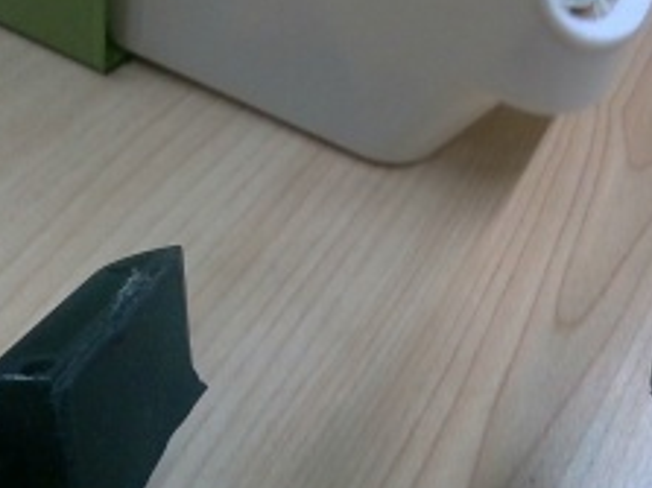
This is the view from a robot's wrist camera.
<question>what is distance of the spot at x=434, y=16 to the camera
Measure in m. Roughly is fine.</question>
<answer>Roughly 0.13 m</answer>
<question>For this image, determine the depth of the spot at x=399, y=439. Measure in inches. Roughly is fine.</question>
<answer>Roughly 5 in</answer>
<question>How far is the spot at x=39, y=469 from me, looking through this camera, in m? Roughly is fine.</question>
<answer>Roughly 0.07 m</answer>
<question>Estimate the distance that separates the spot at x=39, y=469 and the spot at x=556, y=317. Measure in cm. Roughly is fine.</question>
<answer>Roughly 11 cm</answer>
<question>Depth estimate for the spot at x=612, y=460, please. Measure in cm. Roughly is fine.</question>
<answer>Roughly 12 cm</answer>
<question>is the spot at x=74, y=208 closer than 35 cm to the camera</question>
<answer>Yes</answer>
